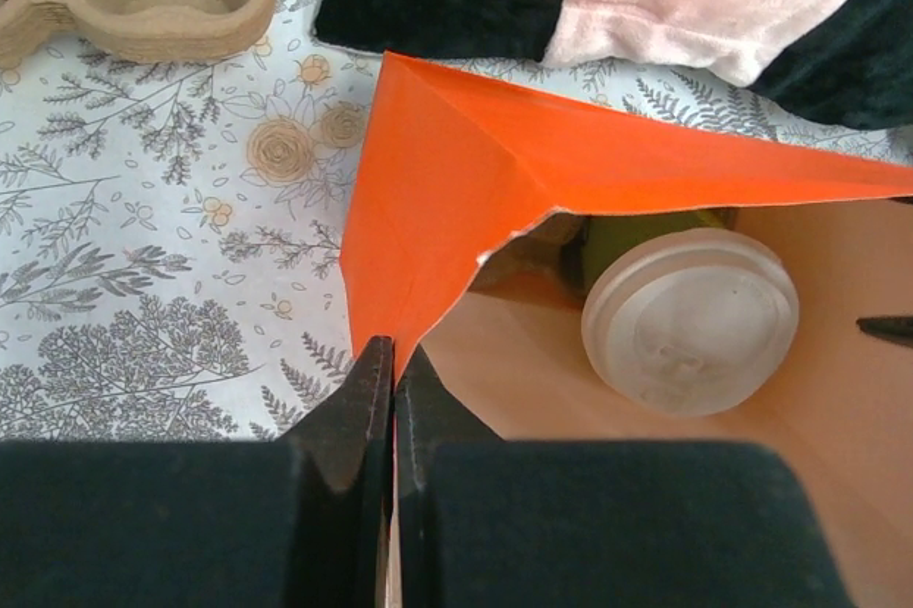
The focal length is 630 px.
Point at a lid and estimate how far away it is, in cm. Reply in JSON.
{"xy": [690, 306], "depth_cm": 25.4}
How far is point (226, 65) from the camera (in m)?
0.377
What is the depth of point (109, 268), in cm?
34.8
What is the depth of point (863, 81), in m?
0.390
